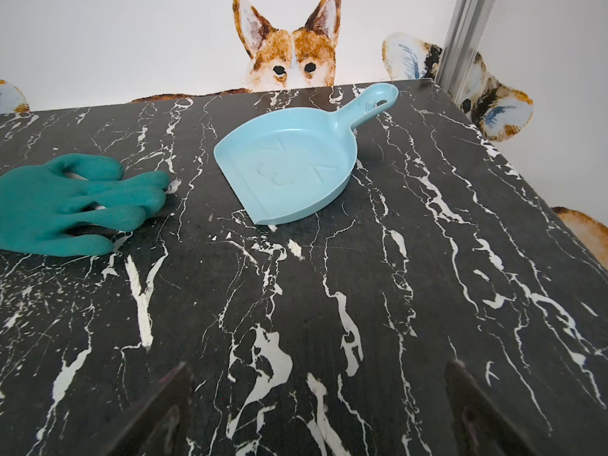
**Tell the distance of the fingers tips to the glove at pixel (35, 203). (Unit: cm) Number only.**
28.2

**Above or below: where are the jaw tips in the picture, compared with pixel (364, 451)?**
above

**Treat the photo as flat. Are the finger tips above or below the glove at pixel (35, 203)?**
below

